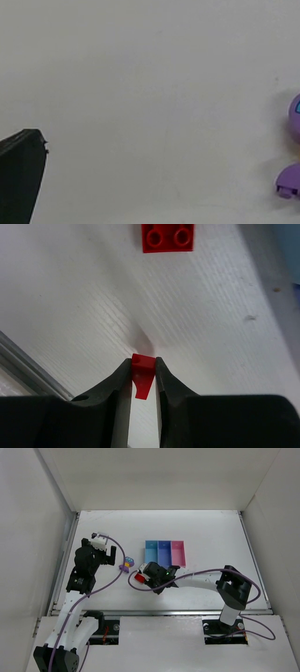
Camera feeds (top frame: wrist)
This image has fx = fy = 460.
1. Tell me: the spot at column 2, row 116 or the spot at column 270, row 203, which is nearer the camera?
spot at column 270, row 203
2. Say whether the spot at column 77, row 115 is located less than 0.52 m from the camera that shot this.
yes
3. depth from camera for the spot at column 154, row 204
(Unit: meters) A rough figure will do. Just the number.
0.37
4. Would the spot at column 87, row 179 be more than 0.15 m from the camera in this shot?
yes
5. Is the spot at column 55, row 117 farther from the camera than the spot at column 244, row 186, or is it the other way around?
spot at column 55, row 117
